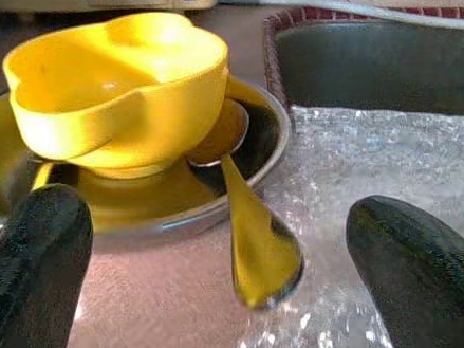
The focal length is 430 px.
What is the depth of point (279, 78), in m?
0.329
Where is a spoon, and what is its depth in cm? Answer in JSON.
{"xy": [267, 263], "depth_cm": 13.3}
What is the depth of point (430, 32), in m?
0.456
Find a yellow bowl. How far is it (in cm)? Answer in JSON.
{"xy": [144, 97], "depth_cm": 16.8}
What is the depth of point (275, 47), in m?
0.424
